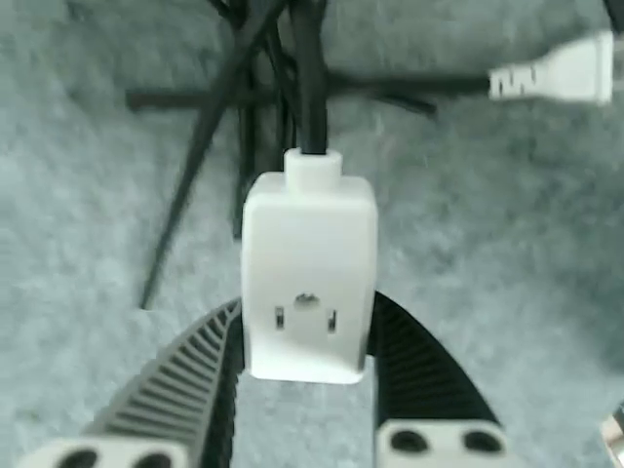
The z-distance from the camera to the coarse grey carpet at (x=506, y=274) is eight inches.
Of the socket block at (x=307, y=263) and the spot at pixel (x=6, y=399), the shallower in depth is the socket block at (x=307, y=263).
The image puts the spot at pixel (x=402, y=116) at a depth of seven inches.
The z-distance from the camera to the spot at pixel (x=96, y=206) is seven inches.
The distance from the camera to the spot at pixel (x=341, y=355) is four inches.
